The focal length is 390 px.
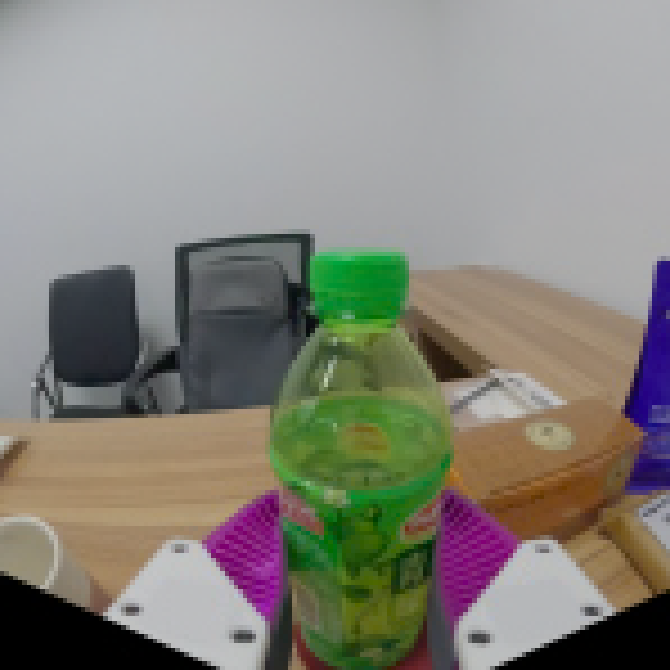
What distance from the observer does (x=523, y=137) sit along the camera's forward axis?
973 millimetres

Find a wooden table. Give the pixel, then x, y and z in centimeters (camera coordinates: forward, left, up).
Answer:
(573, 317), at (70.0, -48.7, 3.6)

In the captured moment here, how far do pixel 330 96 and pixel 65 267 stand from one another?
4.120ft

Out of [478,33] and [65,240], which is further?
[65,240]

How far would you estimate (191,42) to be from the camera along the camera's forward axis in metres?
1.134

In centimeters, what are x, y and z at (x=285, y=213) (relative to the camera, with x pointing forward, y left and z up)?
(142.5, 19.0, 45.5)

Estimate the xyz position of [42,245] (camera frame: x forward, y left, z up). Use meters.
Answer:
(1.249, 1.220, 0.364)

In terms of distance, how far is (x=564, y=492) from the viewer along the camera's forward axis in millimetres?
191

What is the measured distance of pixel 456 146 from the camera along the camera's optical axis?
1367mm

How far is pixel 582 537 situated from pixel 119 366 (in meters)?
1.312

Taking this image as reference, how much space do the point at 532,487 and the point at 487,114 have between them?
1.328 metres

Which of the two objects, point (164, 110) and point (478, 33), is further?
point (164, 110)

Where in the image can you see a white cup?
[24, 550]

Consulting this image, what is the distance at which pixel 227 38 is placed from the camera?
115.8 centimetres

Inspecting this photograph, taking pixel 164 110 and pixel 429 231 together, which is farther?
pixel 429 231

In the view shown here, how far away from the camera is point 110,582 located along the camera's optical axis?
0.196 m

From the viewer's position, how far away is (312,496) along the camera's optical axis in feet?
0.294

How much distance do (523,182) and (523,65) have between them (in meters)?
0.390

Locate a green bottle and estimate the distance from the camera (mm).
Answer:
[361, 505], 87 mm

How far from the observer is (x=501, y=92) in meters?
1.018
